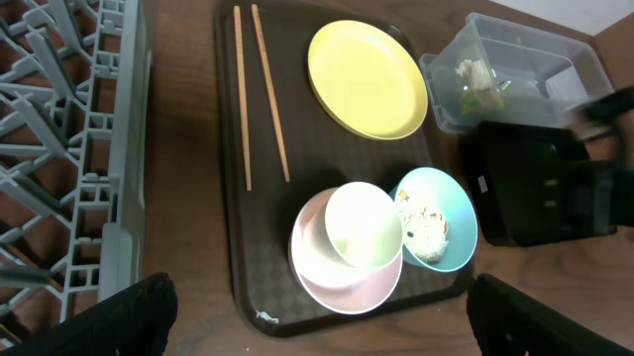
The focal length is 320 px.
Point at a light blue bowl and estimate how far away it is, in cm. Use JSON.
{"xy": [428, 184], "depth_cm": 40.8}
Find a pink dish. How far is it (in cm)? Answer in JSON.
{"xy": [353, 298], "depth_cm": 30.9}
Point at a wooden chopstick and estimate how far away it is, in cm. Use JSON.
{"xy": [273, 109], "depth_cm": 37.4}
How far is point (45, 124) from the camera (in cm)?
22.2
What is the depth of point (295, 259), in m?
0.302
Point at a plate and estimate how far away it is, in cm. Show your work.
Location: (367, 77)
Edges: (317, 32), (415, 130)
Size in pixels = √((415 − 317)² + (130 − 32)²) = 139 px
Real size ≈ 18.5 cm
Depth = focal length × real size / size in pixels = 320 × 18.5 / 139 = 42.6 cm
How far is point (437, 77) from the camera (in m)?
0.497
